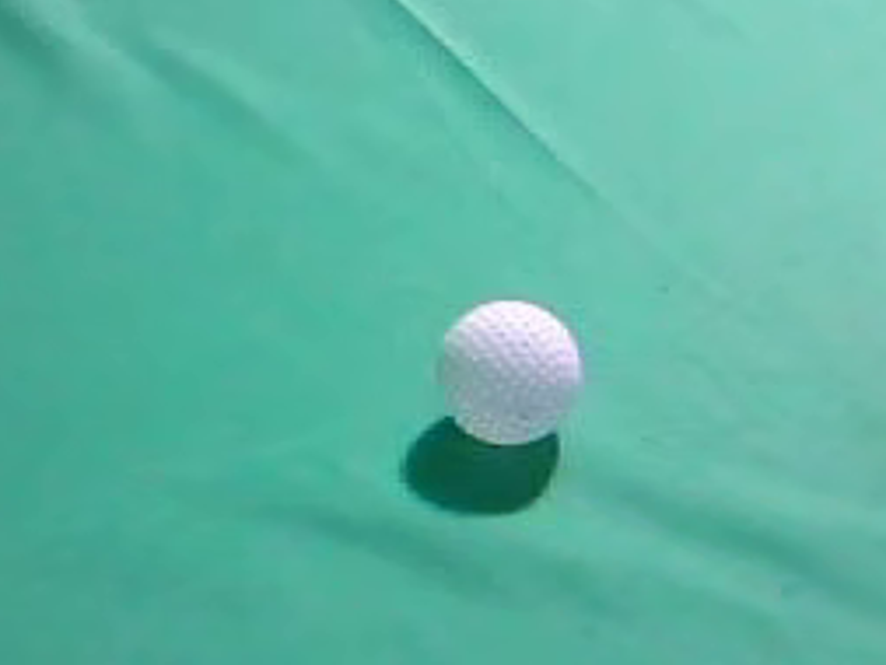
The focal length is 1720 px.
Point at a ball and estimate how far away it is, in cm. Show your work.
Pixel: (509, 355)
Endpoints: (439, 372), (579, 372)
Size in pixels = 579 - 439 = 140 px
True size ≈ 3.8 cm
Distance = focal length · true size / size in pixels = 1720 · 3.8 / 140 = 46.7 cm
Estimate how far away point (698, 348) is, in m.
0.515
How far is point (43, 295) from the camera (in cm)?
55.1
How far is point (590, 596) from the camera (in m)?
0.441
